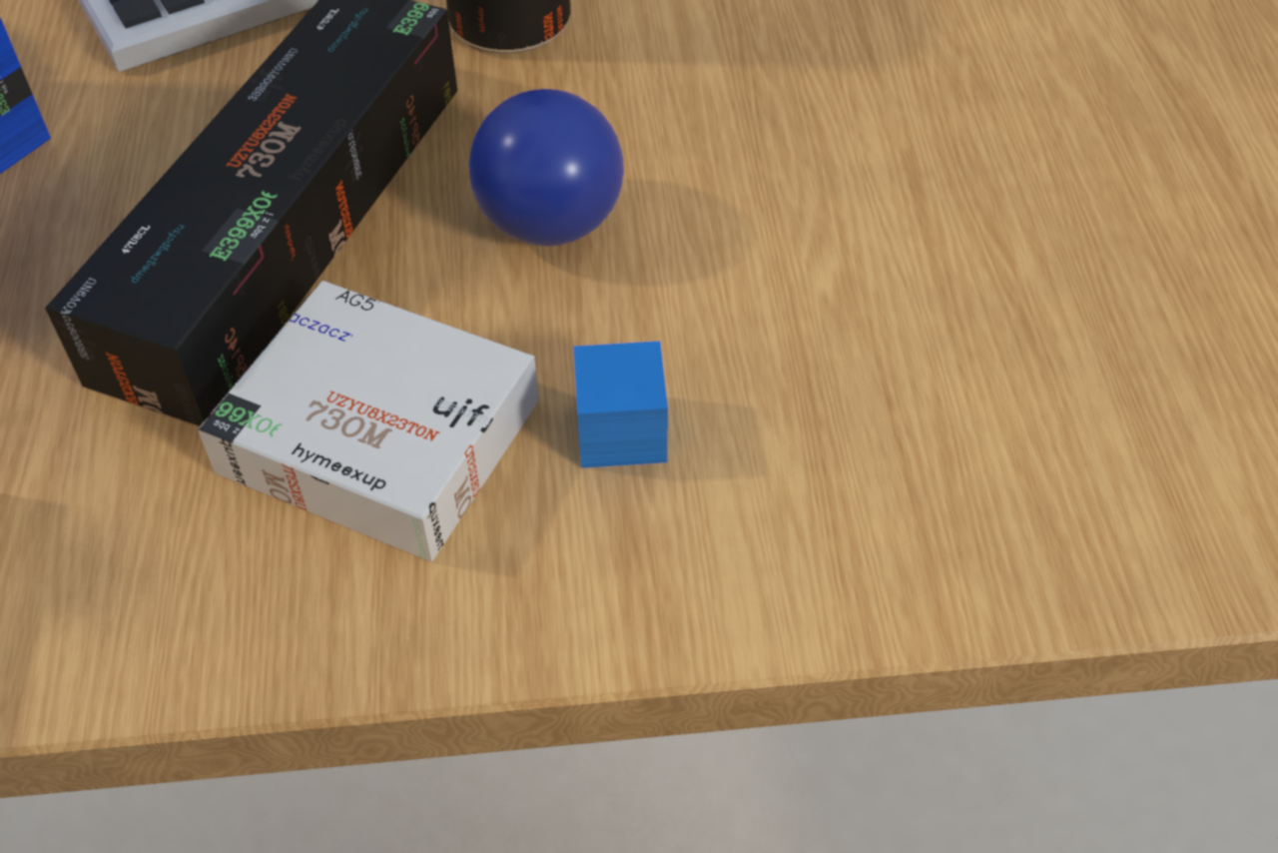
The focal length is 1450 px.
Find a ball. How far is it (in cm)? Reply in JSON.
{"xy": [546, 167], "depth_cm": 50.6}
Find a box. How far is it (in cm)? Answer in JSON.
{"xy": [256, 207], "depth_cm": 50.3}
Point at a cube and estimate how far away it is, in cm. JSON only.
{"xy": [621, 404], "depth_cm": 46.4}
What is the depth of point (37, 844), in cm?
139.4
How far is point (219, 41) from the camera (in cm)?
62.8
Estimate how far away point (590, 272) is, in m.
0.540
